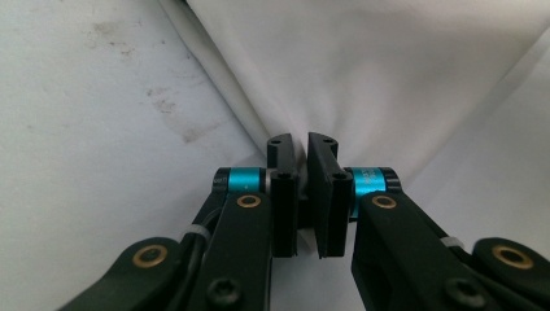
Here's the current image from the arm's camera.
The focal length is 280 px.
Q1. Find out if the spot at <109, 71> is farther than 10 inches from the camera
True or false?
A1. False

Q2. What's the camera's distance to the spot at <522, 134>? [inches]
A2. Approximately 6.6 inches.

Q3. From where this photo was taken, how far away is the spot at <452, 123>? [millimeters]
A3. Roughly 153 millimeters from the viewpoint.

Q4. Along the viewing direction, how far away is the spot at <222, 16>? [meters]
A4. Close to 0.130 meters.

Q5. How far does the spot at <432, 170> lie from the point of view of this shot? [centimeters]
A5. Approximately 13.5 centimeters.

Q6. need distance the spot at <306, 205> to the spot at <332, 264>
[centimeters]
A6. 2.6 centimeters

